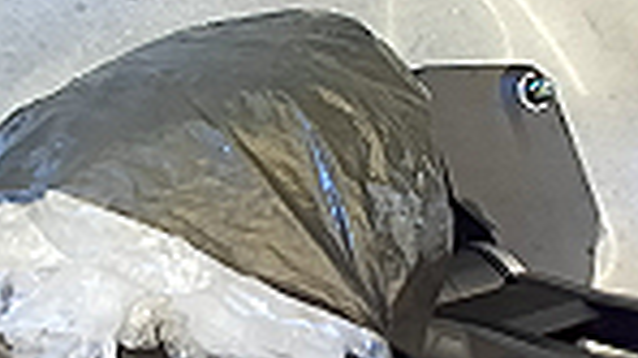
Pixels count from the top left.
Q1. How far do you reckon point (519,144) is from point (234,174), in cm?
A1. About 51.8 cm

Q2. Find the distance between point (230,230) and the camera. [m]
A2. About 0.142 m

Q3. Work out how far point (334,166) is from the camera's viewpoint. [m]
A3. About 0.164 m

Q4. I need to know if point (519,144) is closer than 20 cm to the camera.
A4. No

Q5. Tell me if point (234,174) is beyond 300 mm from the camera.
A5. No

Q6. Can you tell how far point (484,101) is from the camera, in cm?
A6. About 56.3 cm

